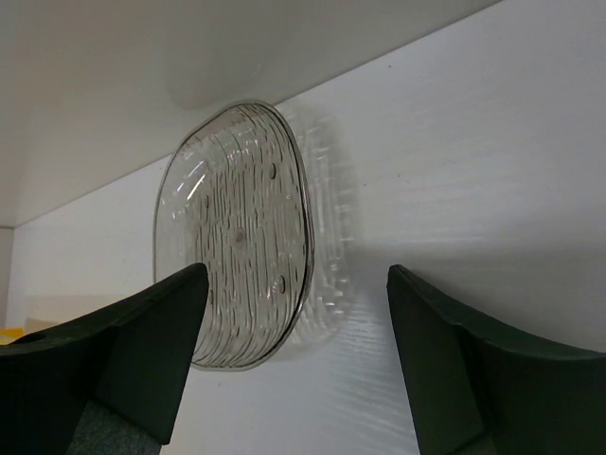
Query: What is the distance between the camera and pixel 325,204 (centimeters)? Format: JSON
Result: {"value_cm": 18}
Query: Range to pixel 18,105 (centimeters)? Format: JSON
Result: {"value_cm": 21}
Query: Of pixel 280,163 and pixel 447,167, which lies nearer to the camera? Format: JSON
Result: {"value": "pixel 447,167"}
Query: Please report the distance between the lens and pixel 507,69. Use centimeters. Format: JSON
Result: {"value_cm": 13}
Query: Give me the depth of pixel 112,355. Use centimeters. Format: JSON
Result: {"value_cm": 8}
Query: How far away from the viewer does pixel 353,240 sit (centimeters)? Format: JSON
Result: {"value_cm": 16}
